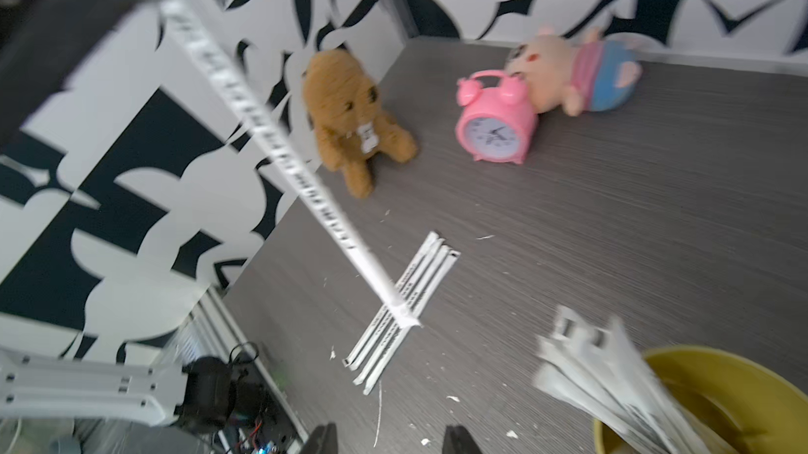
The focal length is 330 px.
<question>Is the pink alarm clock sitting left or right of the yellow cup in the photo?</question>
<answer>Left.</answer>
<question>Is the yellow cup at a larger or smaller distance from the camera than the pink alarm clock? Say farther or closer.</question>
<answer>Closer.</answer>
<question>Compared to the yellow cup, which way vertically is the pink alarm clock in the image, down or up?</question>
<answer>Up.</answer>
